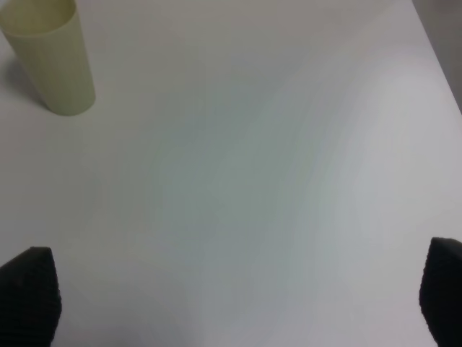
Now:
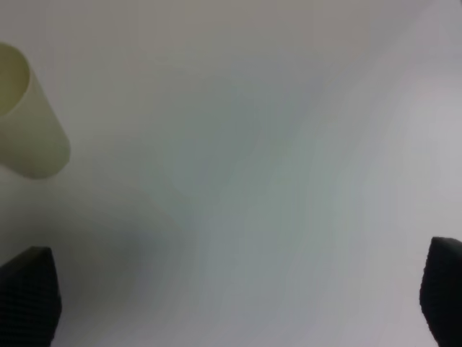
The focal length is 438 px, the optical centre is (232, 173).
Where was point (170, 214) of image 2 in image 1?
[175, 139]
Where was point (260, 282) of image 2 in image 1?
[250, 184]
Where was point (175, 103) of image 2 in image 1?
[179, 69]
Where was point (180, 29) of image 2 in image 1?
[184, 23]
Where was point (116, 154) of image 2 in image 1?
[132, 99]
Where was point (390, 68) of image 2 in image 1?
[349, 52]
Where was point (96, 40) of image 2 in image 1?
[117, 28]
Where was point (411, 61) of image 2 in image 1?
[365, 49]
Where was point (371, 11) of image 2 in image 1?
[333, 18]
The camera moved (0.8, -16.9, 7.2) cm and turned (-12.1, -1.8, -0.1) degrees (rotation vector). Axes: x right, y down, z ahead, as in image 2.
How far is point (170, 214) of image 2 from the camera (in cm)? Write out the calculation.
Same point in image 1: (175, 139)
Lens distortion: small
With the camera's turn undone = (175, 139) rotated by (12.1, 1.8, 0.1) degrees = (187, 43)
Shift in y = 43 - 214 = -171 px
Pixels from centre = 43 - 173 = -130 px
Depth = (focal length * move down - pixels from centre * move ahead) / shift = (438 * (-16.9) - (-130) * 7.2) / (-171) = (-7402.2 - (-936)) / (-171) = -6466.2 / (-171) = 37.8 cm
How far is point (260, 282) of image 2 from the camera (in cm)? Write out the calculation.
Same point in image 1: (250, 184)
Lens distortion: small
With the camera's turn undone = (250, 184) rotated by (12.1, 1.8, 0.1) degrees = (264, 91)
Shift in y = 91 - 282 = -191 px
Pixels from centre = 91 - 173 = -82 px
Depth = (focal length * move down - pixels from centre * move ahead) / shift = (438 * (-16.9) - (-82) * 7.2) / (-191) = (-7402.2 - (-590.4)) / (-191) = -6811.8 / (-191) = 35.7 cm
